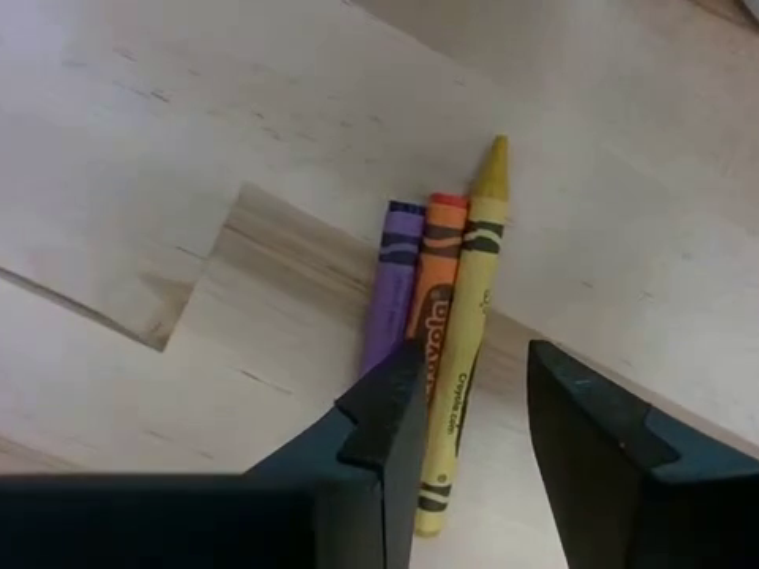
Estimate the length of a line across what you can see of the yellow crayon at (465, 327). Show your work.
Actual size ≈ 9.3 cm
Endpoints: (425, 536), (502, 136)
Apparent size = √((502 − 425)² + (536 − 136)²) = 407 px
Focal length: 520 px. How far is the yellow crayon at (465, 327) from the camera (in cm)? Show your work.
Depth = focal length × actual size ÷ apparent size = 520 × 9.3 ÷ 407 = 11.9 cm
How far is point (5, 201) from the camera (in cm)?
10.9
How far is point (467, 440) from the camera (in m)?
0.122
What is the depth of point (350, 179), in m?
0.113
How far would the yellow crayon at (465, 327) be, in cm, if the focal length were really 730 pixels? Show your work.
Depth = focal length × actual size ÷ apparent size = 730 × 9.3 ÷ 407 = 16.7 cm
